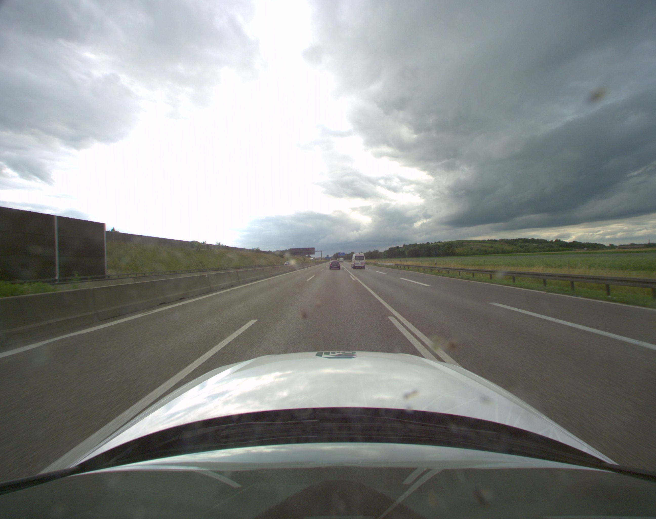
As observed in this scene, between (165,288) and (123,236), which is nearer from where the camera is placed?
(165,288)

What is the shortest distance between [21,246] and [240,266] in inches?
2189

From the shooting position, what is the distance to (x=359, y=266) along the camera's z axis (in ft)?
132

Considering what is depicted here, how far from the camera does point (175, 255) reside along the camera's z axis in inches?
2140

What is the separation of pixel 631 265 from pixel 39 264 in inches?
2401

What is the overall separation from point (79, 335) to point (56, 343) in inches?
23.5

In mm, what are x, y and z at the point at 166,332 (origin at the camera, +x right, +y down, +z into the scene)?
(-3789, 1684, 5605)

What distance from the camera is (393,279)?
19999mm

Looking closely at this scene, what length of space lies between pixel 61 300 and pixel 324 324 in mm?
6264

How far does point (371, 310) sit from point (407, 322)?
1.68m

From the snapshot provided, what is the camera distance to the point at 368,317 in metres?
6.67

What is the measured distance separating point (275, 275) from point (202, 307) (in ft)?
56.8

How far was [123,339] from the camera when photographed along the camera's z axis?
5.17 metres

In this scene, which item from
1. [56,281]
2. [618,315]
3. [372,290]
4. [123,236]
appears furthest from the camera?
[123,236]

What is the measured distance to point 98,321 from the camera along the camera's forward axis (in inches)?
260

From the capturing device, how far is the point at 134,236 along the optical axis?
47.3m

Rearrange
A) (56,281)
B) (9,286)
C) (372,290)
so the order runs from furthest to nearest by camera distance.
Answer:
(56,281)
(372,290)
(9,286)

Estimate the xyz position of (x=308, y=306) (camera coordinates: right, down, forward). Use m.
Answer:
(-0.83, 1.63, 8.33)

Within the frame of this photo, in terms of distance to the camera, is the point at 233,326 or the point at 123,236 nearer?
the point at 233,326

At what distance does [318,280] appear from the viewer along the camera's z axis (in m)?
19.3

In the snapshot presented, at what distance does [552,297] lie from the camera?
937 centimetres

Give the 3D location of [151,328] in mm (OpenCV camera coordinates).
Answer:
(-4364, 1675, 5907)

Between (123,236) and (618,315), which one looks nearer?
(618,315)
